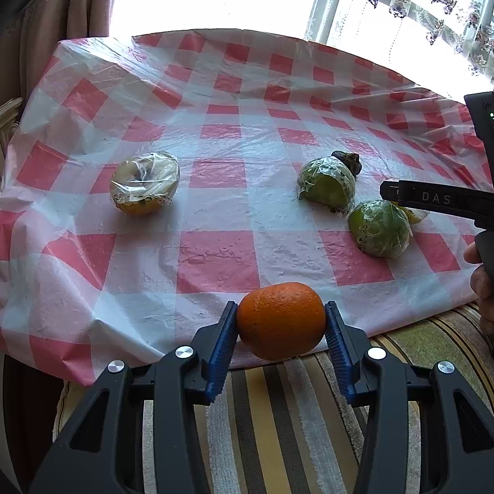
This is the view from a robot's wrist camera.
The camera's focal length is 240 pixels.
How far does the camera sit from the orange at x=280, y=319? Roughly is fine. Use a full sentence.
From where the picture was taken, the orange at x=280, y=319 is about 0.10 m away.
Set the gripper width for the orange at x=280, y=319: how wide is it? Roughly is fine. Use a full sentence.
Edge to edge, the orange at x=280, y=319 spans 0.04 m.
